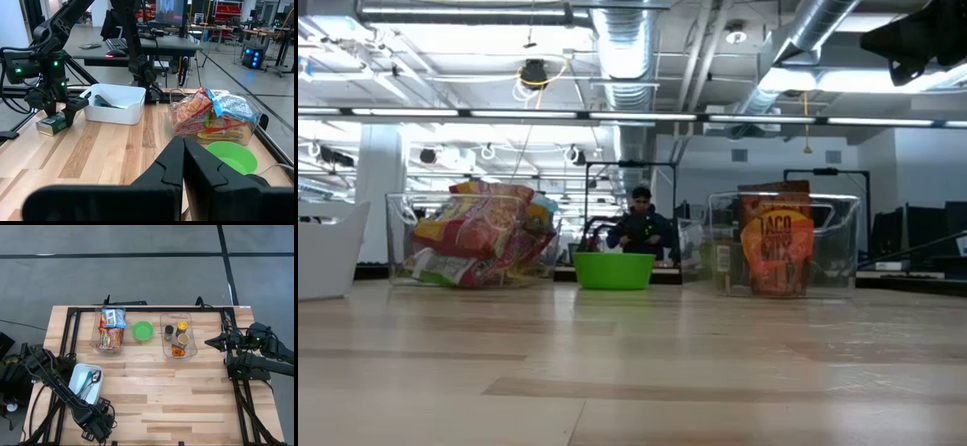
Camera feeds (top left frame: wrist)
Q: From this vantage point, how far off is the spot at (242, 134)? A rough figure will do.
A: ~55 cm
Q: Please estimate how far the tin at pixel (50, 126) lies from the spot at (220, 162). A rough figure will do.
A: ~59 cm
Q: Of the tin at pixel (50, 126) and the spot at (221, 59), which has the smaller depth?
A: the tin at pixel (50, 126)
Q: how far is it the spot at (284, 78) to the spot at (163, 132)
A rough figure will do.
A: ~463 cm
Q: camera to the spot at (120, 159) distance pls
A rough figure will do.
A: ~50 cm
